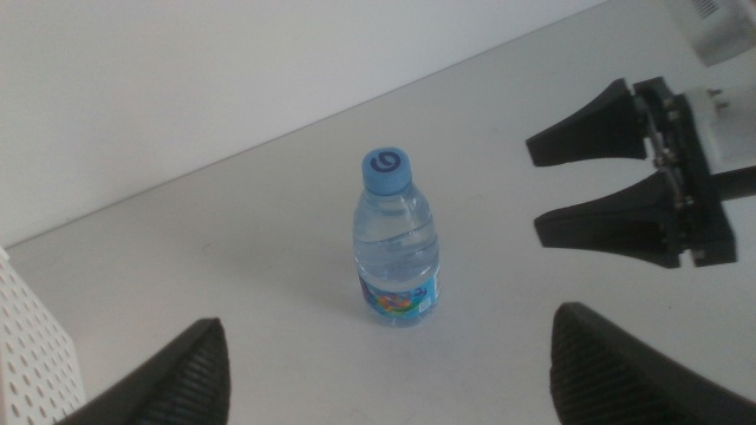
the bottle located at x=395, y=241 real width (centimeters): 6
